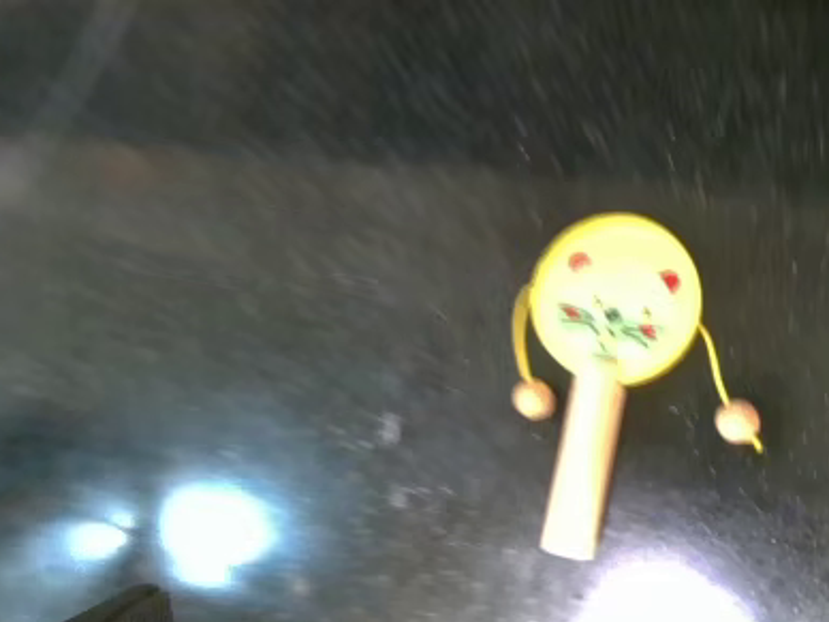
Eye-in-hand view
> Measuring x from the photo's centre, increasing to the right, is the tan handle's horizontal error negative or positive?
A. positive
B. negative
A.
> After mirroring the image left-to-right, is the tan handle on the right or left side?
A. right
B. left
B.
